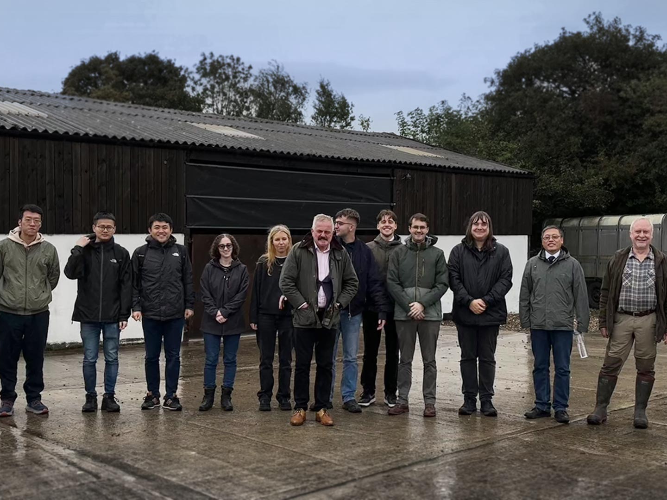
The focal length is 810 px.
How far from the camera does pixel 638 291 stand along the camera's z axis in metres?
6.46

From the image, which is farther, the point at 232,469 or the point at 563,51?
the point at 563,51

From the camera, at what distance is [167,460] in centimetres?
531

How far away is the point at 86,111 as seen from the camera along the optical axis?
1600cm

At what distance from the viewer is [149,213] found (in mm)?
13222

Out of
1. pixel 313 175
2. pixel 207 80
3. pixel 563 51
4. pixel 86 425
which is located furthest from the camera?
pixel 207 80

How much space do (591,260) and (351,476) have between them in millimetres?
19567

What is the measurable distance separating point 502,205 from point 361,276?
43.5 ft

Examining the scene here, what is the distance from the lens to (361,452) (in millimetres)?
5545

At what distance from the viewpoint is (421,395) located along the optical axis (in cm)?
797

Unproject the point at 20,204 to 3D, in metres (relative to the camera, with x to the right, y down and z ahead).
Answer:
(-4.56, -0.67, 11.90)

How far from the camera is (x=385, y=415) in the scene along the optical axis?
272 inches

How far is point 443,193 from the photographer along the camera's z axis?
18124 mm

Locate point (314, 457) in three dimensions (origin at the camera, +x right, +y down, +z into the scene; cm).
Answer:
(-13, 138, 539)

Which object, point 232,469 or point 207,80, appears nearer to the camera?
point 232,469

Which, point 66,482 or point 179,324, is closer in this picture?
point 66,482

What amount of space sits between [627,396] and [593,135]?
21.4 meters

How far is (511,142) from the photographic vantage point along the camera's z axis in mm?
29445

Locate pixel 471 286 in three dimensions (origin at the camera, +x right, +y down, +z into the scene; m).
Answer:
(1.17, 0.31, 6.88)

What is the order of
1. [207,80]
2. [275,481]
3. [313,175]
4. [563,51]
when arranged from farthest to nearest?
[207,80]
[563,51]
[313,175]
[275,481]

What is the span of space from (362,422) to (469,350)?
1.13m

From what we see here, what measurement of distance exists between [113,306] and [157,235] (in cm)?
72

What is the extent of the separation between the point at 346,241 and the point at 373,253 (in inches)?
11.6
